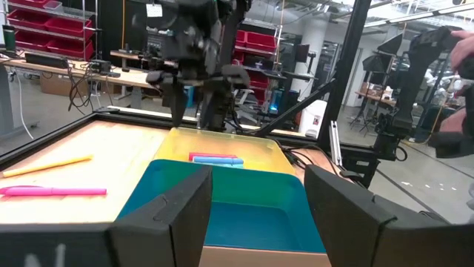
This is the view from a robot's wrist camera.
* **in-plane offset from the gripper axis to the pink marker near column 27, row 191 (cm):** 33.3 left; 14.7 down
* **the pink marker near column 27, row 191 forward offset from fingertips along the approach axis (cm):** 21.1
